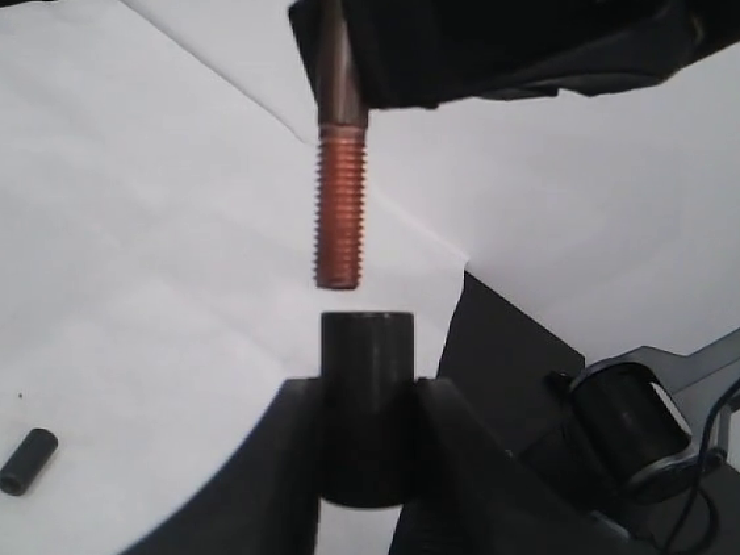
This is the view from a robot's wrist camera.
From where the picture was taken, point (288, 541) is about 79 millimetres away.
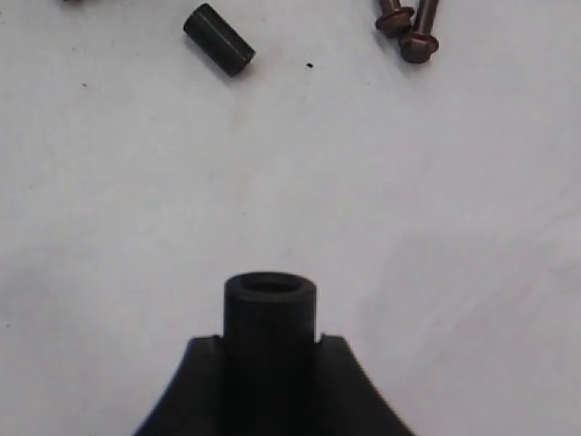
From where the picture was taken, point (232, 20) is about 312 millimetres away.
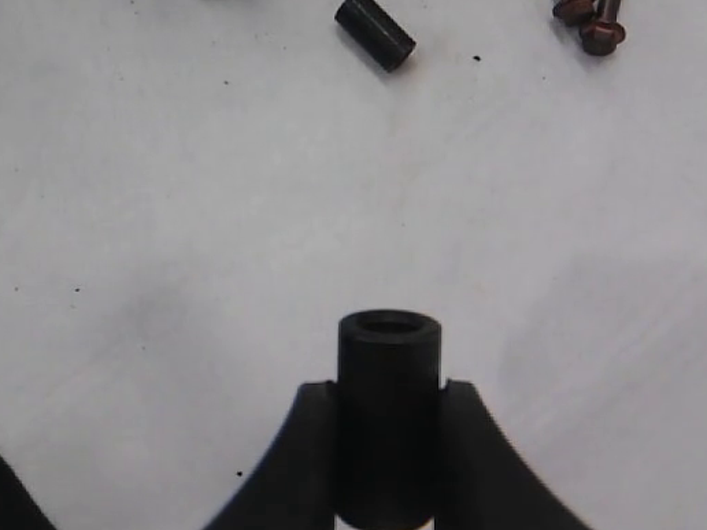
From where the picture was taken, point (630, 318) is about 315 millimetres away.
